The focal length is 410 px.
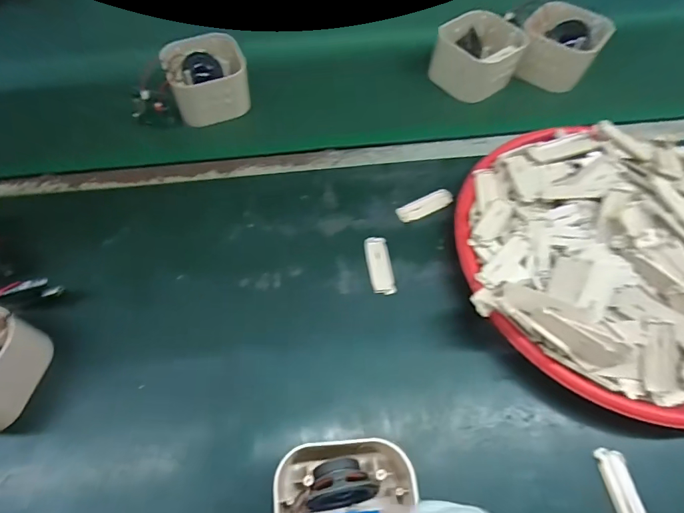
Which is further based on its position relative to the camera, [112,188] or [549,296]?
[112,188]

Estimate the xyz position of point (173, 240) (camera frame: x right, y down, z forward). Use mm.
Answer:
(-168, -16, 397)

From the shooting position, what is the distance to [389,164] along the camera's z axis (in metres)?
0.460

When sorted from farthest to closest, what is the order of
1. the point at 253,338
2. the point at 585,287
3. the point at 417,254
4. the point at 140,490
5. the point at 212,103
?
the point at 212,103 → the point at 417,254 → the point at 253,338 → the point at 585,287 → the point at 140,490

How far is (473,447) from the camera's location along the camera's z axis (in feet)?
1.094

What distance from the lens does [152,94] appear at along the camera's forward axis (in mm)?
453

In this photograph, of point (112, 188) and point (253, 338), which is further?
point (112, 188)

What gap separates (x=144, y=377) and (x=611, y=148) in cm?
46.9

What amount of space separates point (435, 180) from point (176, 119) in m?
0.311

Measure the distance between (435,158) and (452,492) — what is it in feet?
1.058

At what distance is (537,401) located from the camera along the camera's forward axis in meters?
0.354

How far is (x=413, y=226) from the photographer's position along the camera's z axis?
42.9 cm

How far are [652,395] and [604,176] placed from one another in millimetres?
184

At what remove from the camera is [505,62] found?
1.696 feet

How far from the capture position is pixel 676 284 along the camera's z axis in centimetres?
32.2

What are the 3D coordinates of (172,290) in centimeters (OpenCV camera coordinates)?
(-15.8, 3.2, 37.0)

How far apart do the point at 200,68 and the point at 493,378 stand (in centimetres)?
45.4

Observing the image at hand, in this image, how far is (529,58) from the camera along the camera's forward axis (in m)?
0.533

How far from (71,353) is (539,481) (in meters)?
0.389

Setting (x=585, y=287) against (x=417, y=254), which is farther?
(x=417, y=254)

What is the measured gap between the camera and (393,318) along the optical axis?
377mm

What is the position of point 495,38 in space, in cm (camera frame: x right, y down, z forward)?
(19.2, -27.6, 54.4)

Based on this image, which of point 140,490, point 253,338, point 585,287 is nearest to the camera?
point 140,490
